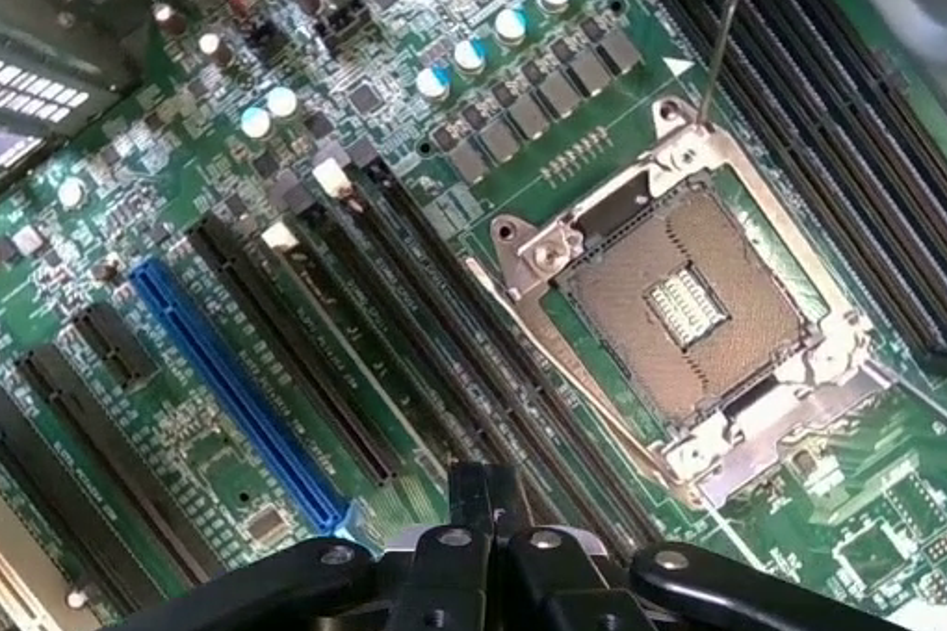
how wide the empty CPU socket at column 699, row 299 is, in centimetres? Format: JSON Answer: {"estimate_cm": 4.9}
